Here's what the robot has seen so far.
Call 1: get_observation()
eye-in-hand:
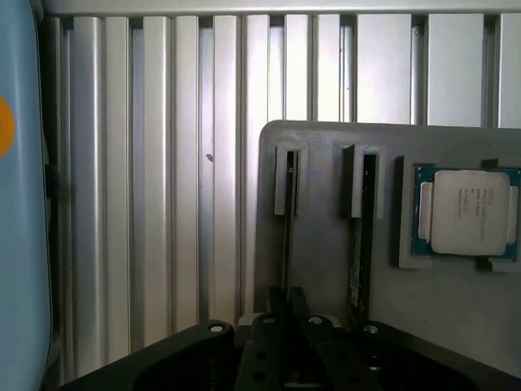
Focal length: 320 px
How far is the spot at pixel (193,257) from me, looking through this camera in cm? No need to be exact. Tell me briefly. It's roughly 18 centimeters from the lens.
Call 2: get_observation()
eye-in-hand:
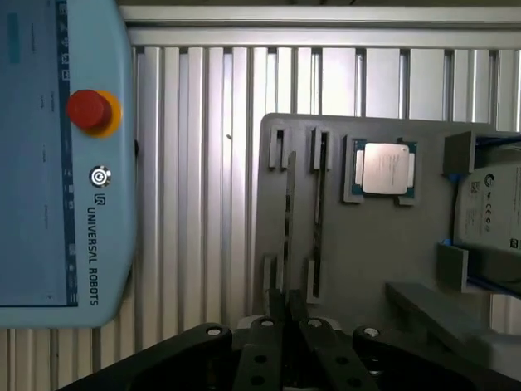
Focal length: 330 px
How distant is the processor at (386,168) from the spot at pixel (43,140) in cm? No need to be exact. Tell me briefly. Close to 28 centimeters.
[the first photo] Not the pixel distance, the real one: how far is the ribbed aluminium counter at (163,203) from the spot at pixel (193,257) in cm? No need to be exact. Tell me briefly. ~4 centimeters
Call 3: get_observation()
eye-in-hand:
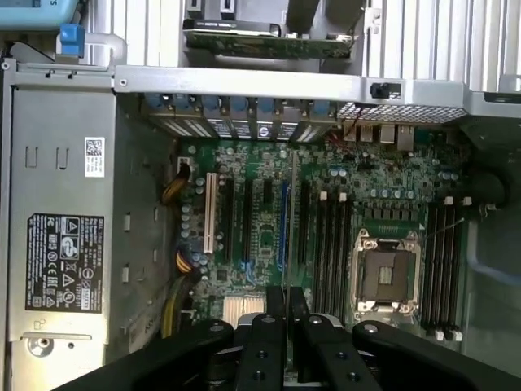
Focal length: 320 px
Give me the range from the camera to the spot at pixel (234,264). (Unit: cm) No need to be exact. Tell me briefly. Approximately 36 centimeters.
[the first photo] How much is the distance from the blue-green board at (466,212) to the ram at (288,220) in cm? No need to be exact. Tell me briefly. Roughly 9 centimeters.
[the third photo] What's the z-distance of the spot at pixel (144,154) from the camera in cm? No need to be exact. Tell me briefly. About 26 centimeters from the camera.
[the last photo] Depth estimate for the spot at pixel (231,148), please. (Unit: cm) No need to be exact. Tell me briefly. I'd say 35 centimeters.
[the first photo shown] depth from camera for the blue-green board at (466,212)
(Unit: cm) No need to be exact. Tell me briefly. Around 16 centimeters.
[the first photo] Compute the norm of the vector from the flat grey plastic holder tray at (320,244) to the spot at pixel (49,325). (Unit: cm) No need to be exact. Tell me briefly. About 14 centimeters, straight-line.
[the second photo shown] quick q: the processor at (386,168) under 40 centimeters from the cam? yes
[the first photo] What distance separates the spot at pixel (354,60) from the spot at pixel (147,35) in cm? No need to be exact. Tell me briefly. 12 centimeters or so.
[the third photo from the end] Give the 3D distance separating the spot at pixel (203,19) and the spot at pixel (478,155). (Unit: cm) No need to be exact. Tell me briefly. My estimate is 17 centimeters.
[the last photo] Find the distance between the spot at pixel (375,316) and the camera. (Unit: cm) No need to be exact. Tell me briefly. Approximately 35 centimeters.
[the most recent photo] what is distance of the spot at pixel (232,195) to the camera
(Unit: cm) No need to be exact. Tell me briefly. That's 35 centimeters.
